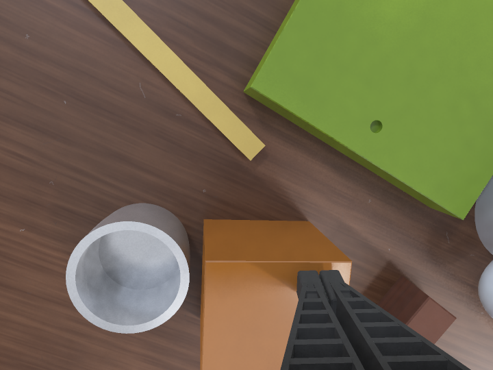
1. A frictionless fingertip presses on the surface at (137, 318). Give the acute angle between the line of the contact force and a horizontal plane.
0 degrees
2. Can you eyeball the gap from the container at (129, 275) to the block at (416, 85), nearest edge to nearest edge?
7.7 cm
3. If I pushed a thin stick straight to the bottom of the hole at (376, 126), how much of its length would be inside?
0.3 cm
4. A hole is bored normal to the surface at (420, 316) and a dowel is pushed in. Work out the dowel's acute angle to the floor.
89 degrees
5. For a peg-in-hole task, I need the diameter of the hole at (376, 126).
0.6 cm
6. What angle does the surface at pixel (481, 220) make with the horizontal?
90 degrees
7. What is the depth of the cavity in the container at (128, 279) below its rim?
3.4 cm
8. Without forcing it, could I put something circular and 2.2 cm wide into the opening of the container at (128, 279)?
yes
